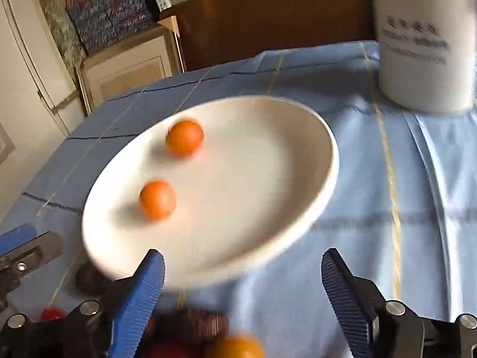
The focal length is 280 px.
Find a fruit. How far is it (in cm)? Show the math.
Location: (186, 137)
Edge pixels: (170, 152), (198, 124)
Span in pixels = sqrt((198 - 170)^2 + (152 - 124)^2) = 40 px
Actual span: about 4.7 cm
Distance = focal length * actual span / span in pixels = 280 * 4.7 / 40 = 32.9 cm
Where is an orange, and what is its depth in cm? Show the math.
Location: (156, 197)
Edge pixels: (157, 180), (157, 220)
Span in pixels = 220 - 180 = 40 px
Actual span: about 3.8 cm
Distance = focal length * actual span / span in pixels = 280 * 3.8 / 40 = 26.6 cm
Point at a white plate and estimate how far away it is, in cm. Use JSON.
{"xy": [260, 179], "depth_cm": 26.3}
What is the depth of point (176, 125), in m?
0.306
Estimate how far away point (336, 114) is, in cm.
31.1
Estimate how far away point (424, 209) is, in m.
0.189
